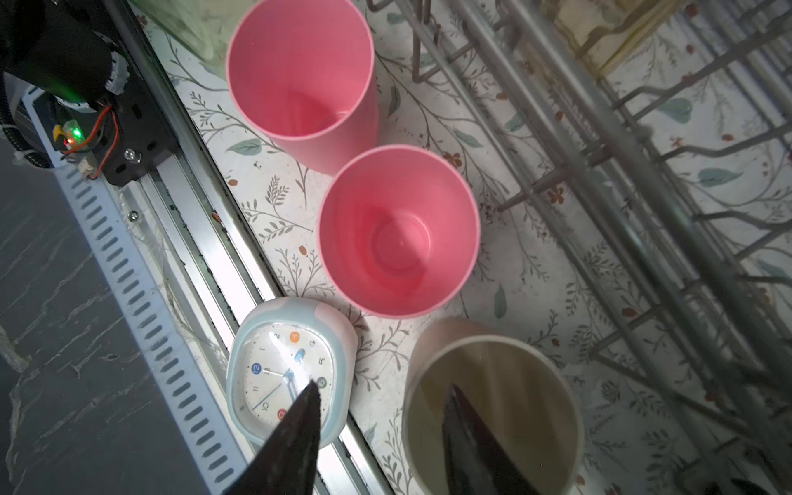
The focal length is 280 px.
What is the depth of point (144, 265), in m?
0.253
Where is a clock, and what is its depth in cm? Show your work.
Location: (274, 376)
Edges: (227, 364), (352, 381)
Size in pixels = sqrt((352 - 227)**2 + (381 - 364)**2) = 126 px
Physical size ~ 9.3 cm
Depth = focal length * physical size / size in pixels = 280 * 9.3 / 126 = 20.7 cm
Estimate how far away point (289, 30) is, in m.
0.165
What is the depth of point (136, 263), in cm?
25.4
